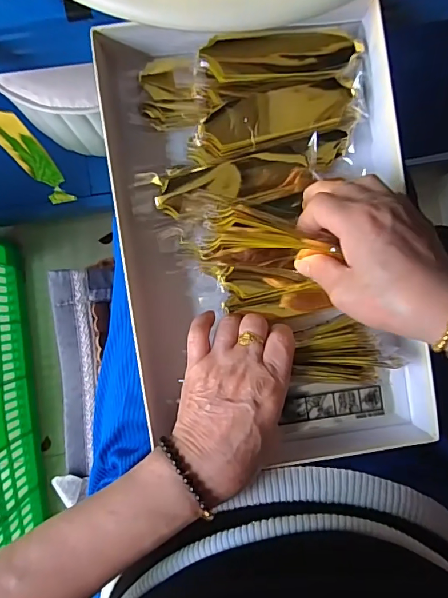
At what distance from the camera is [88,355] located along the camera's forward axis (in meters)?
0.452

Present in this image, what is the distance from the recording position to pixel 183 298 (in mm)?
365

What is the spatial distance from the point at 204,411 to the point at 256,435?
0.122ft

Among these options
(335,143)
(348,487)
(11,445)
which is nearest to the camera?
(348,487)

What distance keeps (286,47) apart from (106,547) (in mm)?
375

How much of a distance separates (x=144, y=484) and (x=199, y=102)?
0.284 m

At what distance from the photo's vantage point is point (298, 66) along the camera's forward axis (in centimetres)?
36.1

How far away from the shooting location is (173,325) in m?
0.363

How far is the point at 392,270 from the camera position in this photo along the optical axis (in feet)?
0.811

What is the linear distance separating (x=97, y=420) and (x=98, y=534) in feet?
0.533

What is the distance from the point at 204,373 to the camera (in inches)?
12.06

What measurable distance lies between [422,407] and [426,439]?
1.04 inches

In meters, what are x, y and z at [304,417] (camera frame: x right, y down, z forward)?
(0.065, 0.096, 0.363)

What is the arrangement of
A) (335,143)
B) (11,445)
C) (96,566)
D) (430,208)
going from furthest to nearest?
(430,208) > (11,445) > (335,143) > (96,566)

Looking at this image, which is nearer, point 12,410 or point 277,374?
point 277,374

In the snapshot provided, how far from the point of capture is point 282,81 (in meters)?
0.342

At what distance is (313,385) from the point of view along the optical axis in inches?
14.30

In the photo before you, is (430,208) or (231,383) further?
(430,208)

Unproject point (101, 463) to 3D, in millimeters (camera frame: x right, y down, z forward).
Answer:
(-107, 144, 393)

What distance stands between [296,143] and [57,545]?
0.320 metres

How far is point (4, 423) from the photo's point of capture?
83.3 cm

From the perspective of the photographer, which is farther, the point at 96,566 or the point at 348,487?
the point at 348,487

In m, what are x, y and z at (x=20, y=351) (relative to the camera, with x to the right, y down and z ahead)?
(-0.409, 0.106, 0.913)
